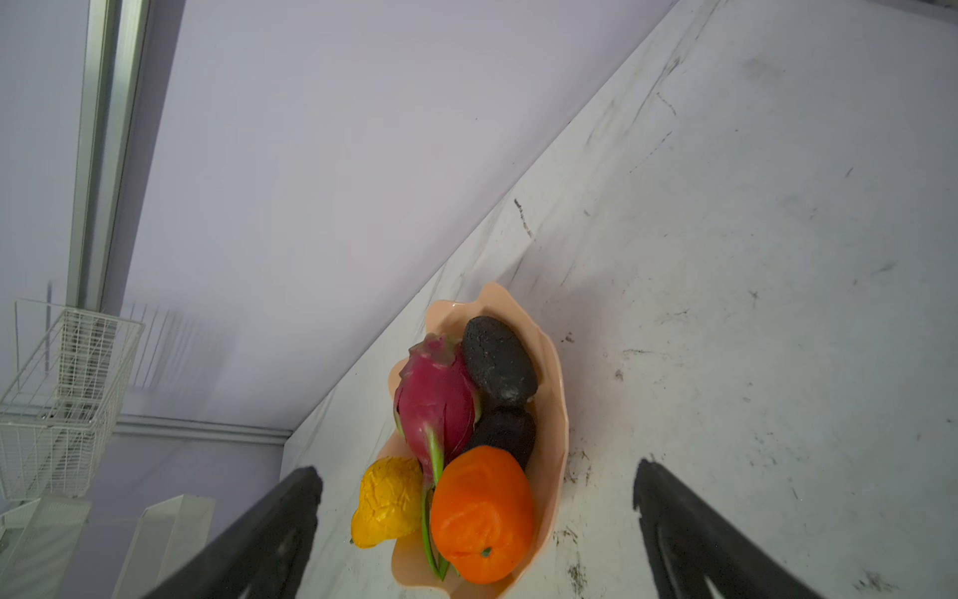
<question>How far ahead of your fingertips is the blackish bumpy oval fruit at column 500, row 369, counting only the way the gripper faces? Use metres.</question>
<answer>Approx. 0.164 m.</answer>
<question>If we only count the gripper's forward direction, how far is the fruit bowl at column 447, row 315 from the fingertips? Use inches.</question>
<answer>Approx. 10.4 in.</answer>
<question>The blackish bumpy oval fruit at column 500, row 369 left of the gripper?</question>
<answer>No.</answer>
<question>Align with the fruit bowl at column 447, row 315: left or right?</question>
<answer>Left.</answer>
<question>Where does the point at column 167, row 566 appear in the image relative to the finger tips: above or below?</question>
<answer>Below.</answer>
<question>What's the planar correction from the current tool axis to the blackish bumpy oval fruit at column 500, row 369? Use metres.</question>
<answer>0.021 m to the right / 0.090 m down.</answer>
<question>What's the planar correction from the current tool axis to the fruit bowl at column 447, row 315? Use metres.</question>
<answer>0.031 m to the left / 0.100 m down.</answer>
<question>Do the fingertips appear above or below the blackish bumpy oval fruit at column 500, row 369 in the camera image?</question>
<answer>Below.</answer>
